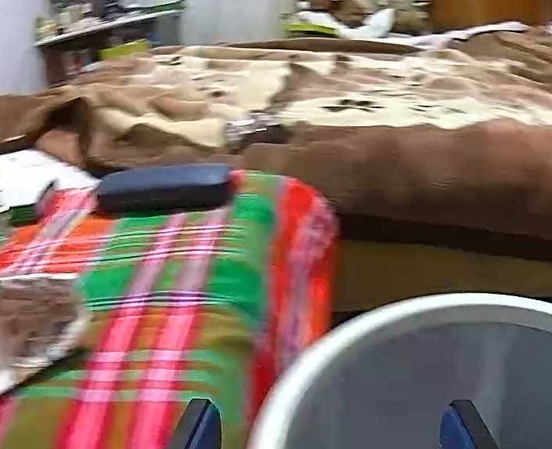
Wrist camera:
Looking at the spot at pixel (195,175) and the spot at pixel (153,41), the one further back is the spot at pixel (153,41).
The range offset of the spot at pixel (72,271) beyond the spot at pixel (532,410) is 9.3 cm.
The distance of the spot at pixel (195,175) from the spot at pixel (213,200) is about 3.3 cm.
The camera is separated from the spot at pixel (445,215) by 63.6 cm.
